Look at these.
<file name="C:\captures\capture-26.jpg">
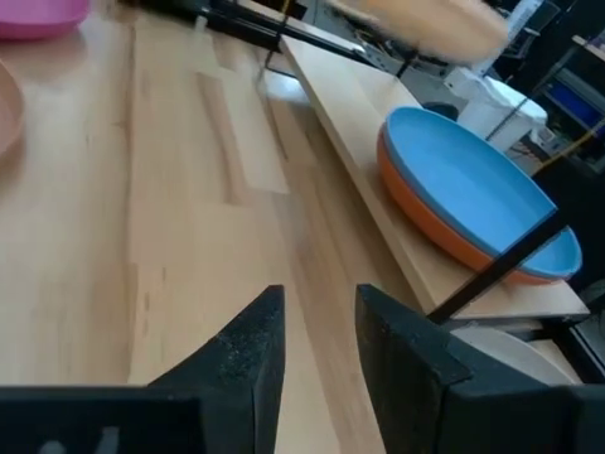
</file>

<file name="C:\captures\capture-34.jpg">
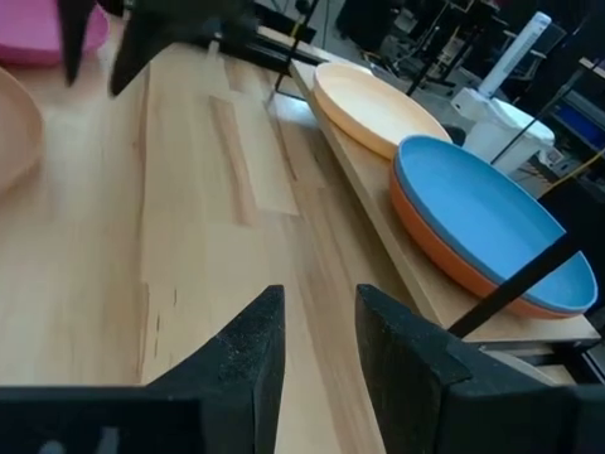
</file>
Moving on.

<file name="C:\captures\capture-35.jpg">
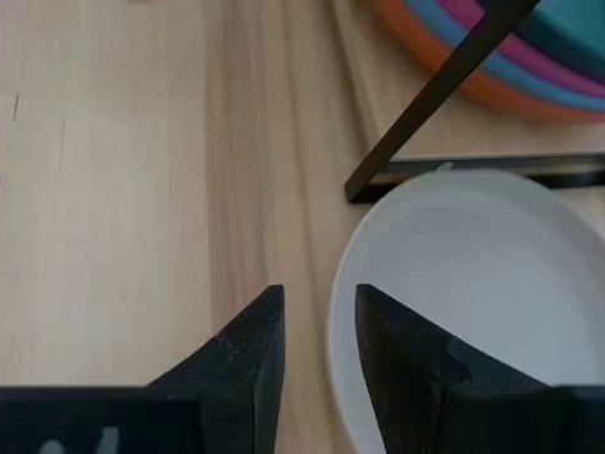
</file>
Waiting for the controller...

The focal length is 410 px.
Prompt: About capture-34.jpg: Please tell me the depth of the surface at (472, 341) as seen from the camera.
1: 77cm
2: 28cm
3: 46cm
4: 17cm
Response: 2

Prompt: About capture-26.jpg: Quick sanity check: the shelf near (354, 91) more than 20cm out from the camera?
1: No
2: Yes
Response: 2

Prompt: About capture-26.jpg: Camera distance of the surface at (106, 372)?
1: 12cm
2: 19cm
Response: 2

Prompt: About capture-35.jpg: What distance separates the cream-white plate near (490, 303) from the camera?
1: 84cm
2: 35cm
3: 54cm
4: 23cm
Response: 4

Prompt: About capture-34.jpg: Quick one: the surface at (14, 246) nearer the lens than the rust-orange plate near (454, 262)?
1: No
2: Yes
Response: 2

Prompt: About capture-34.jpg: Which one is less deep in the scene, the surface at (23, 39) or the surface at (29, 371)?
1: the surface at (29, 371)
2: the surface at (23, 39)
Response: 1

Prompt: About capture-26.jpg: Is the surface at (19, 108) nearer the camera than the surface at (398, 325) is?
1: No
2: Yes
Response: 1

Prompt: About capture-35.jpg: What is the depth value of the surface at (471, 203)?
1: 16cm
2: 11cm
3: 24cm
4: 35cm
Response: 3

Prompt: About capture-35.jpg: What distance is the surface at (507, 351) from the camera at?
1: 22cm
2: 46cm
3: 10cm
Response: 1

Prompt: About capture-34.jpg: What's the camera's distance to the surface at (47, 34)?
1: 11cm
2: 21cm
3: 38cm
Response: 3

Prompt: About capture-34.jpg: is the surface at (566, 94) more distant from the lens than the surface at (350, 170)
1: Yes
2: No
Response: 1

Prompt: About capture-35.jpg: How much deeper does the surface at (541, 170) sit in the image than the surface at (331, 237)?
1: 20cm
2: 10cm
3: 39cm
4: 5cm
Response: 4

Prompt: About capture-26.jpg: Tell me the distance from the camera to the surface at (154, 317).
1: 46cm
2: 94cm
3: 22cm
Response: 3

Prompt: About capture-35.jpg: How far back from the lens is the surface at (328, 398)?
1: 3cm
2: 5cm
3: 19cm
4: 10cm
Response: 3

